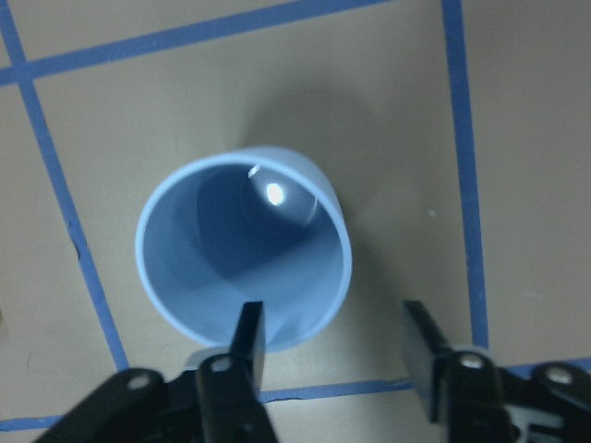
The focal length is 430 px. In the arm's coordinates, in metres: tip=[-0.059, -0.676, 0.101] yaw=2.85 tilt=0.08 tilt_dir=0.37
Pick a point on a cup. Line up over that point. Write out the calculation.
Cup: at (243, 226)
Where the gripper would land: (334, 324)
Offset right in the image ≈ -0.054 m
Offset up in the image ≈ 0.012 m
Image right, in the arm's axes = (cos(yaw), sin(yaw)) = (cos(2.85), sin(2.85)) = (-0.958, 0.287)
Image up, in the arm's axes = (-sin(yaw), cos(yaw)) = (-0.287, -0.958)
Move = offset right * image right + offset up * image up = -0.054 * (-0.958, 0.287) + 0.012 * (-0.287, -0.958) = (0.048, -0.027) m
Goal = tip + move = (-0.059, -0.676) + (0.048, -0.027) = (-0.011, -0.703) m
Distance to move = sqrt(0.048^2 + (-0.027)^2) = 0.055 m
Lined up before the move (within 0.02 m)? 0.055 >= 0.02, so no
